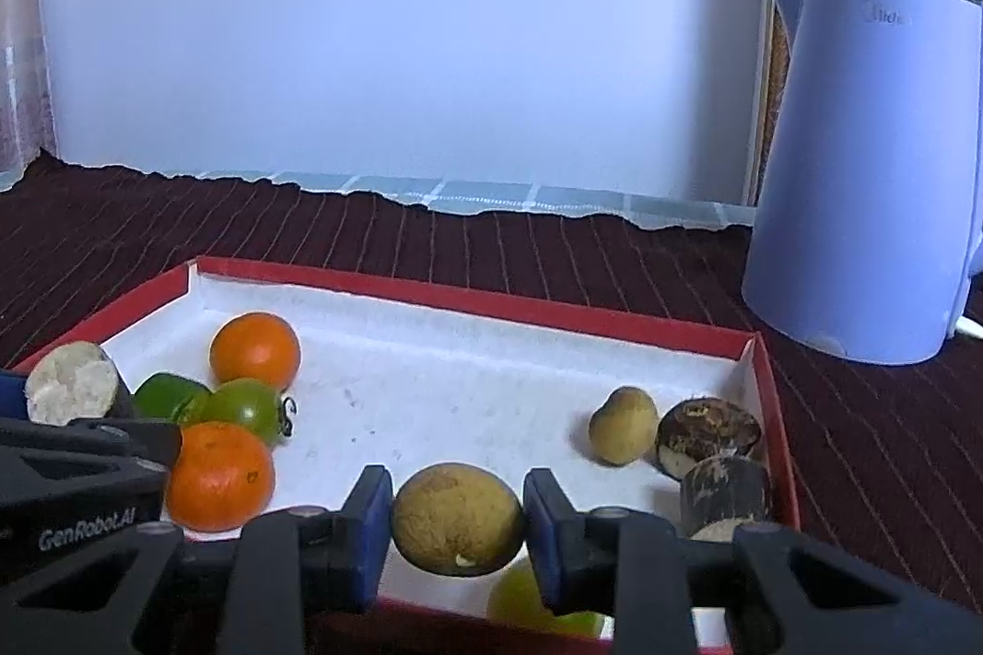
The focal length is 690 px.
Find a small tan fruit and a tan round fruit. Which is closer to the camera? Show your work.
Small tan fruit: pixel (625, 426), depth: about 26.5 cm
Tan round fruit: pixel (455, 520), depth: about 12.8 cm
Depths: 12.8 < 26.5
Closer: tan round fruit
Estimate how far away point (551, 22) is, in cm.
81.3
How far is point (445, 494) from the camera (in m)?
0.131
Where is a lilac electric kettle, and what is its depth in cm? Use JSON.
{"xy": [875, 171], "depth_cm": 33.2}
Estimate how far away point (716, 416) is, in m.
0.265
